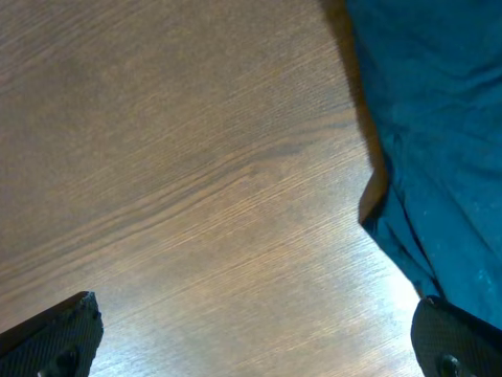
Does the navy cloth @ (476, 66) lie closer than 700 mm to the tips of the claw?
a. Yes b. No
a
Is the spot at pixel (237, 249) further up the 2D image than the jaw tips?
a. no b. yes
b
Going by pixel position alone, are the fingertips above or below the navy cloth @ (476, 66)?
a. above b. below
b
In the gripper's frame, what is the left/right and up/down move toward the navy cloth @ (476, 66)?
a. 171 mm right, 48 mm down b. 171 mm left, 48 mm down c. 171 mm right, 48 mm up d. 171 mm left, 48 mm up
c
